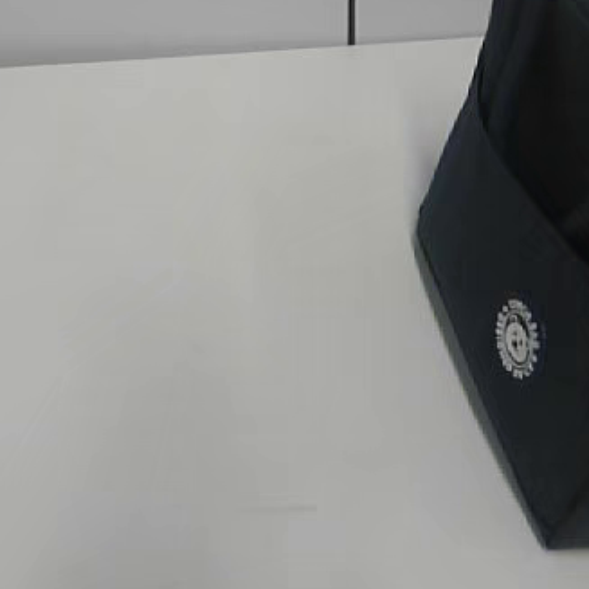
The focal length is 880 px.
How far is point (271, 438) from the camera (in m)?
0.414
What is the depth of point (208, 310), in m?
0.481
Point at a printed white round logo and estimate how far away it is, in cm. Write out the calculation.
Location: (517, 332)
Edges: (517, 299), (517, 379)
Size in pixels = 379 - 299 = 80 px
Real size ~ 3.4 cm
Distance from the camera = focal length * real size / size in pixels = 880 * 3.4 / 80 = 37.4 cm
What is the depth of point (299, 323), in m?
0.472
